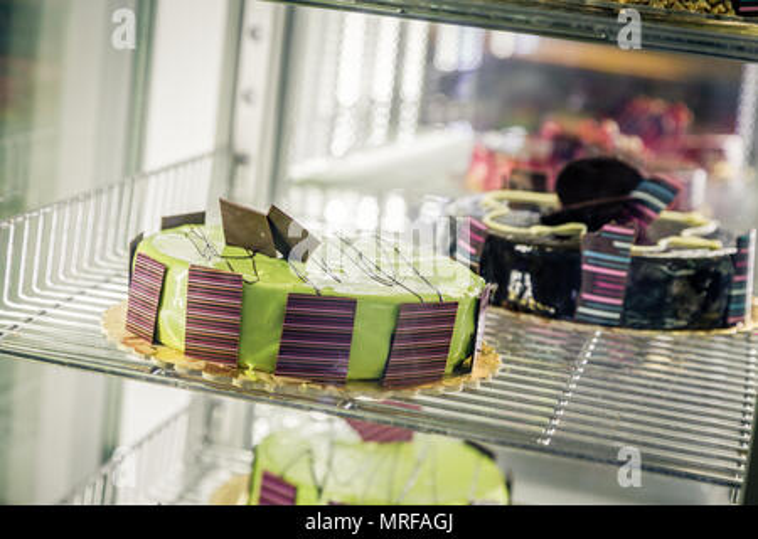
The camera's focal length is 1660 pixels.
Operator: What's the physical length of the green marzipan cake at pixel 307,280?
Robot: 23.3 cm.
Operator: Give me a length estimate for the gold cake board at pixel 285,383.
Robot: 25.7 cm.
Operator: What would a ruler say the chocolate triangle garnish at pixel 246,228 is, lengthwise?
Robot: 5.2 cm.
